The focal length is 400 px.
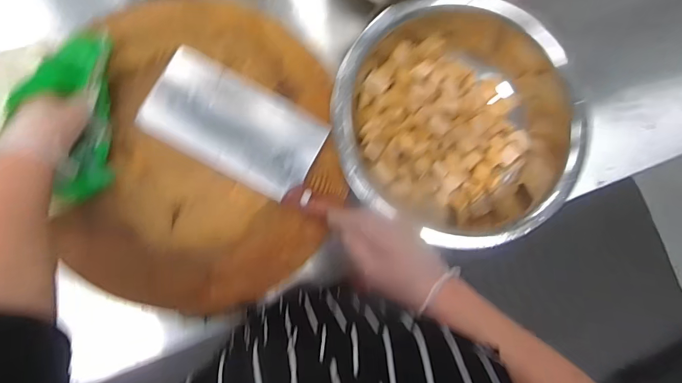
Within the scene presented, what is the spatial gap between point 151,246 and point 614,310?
5.254 ft

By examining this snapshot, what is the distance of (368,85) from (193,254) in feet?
1.10

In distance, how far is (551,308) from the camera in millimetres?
1583

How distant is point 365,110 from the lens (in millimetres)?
607

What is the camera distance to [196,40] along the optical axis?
539mm

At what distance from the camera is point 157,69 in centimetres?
53.4

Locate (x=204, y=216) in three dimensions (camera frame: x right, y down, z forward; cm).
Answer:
(-17.3, 3.1, 52.9)

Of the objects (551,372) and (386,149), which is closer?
(551,372)

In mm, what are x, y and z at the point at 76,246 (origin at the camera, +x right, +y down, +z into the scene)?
(-319, 65, 513)

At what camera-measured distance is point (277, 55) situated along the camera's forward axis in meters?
0.54

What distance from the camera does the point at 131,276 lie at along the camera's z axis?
20.30 inches

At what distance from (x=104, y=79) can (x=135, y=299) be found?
0.27 m

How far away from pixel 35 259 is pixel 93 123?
0.640 feet

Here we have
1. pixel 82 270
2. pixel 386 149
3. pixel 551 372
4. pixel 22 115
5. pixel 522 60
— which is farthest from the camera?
pixel 522 60

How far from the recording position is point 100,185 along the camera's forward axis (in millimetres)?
512

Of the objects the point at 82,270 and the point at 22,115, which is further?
the point at 82,270

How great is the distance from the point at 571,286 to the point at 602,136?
3.389ft

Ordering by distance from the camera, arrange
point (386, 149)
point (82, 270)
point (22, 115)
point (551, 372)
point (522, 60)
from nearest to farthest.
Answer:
point (551, 372), point (22, 115), point (82, 270), point (386, 149), point (522, 60)

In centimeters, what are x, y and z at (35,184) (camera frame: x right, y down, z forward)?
(-28.3, -0.7, 39.1)

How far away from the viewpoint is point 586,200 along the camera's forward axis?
61.2cm

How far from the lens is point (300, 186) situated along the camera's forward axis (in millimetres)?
526

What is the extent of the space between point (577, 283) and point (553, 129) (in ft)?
3.68

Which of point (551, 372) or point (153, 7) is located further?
point (153, 7)
